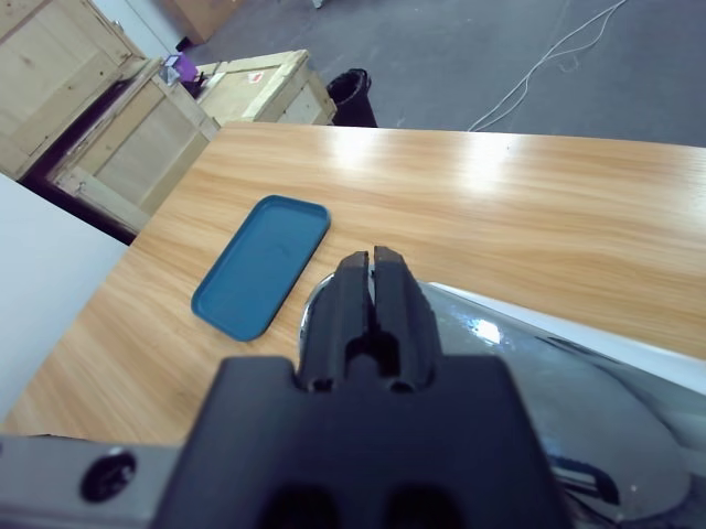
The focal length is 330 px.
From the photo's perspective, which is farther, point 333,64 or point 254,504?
point 333,64

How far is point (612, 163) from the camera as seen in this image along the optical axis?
36.9 centimetres

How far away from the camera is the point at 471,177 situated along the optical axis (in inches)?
17.07

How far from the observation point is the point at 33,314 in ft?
2.049

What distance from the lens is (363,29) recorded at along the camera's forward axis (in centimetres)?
229.0

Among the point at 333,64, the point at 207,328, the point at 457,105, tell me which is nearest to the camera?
the point at 207,328

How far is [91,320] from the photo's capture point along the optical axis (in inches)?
24.38

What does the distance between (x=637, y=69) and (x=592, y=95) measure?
8.20 inches

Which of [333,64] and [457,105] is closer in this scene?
[457,105]

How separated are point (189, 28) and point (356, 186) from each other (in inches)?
169.60

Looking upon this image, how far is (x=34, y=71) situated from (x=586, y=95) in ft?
5.815

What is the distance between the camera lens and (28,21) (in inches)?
22.71

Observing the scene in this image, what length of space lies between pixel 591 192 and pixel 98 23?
3.357 ft

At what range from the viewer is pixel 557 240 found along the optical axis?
355 millimetres

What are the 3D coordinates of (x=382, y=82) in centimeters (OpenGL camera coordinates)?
(11.6, 116.4, -191.7)

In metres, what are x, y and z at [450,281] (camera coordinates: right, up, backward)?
(0.103, -0.001, -0.380)

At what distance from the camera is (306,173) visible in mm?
569

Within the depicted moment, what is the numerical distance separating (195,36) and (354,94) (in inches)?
127.08

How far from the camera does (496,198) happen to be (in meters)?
0.405

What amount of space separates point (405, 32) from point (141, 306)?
7.508 ft

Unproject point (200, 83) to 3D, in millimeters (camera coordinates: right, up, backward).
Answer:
(-687, 837, -1379)

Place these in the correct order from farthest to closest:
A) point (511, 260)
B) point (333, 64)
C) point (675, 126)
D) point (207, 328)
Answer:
1. point (333, 64)
2. point (675, 126)
3. point (207, 328)
4. point (511, 260)

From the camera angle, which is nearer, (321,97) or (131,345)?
(131,345)
